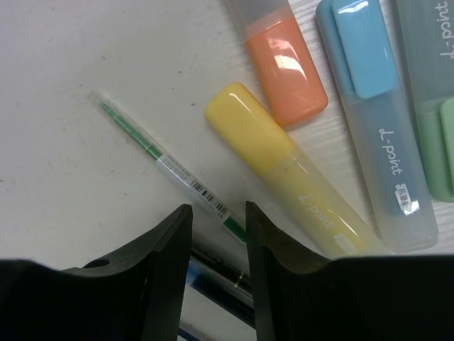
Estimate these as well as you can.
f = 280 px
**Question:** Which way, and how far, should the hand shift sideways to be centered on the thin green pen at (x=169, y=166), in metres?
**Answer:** left: 0.027 metres

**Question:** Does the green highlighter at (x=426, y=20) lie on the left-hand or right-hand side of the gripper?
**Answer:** right

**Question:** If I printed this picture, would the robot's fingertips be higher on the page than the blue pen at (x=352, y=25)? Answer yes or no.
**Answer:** no

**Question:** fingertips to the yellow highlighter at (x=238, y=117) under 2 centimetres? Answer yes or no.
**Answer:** no

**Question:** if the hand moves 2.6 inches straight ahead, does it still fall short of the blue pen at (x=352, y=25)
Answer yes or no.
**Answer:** no

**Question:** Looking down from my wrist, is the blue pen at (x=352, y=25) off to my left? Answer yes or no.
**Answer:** no

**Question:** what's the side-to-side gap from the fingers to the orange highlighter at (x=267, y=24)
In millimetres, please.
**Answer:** right: 21 millimetres

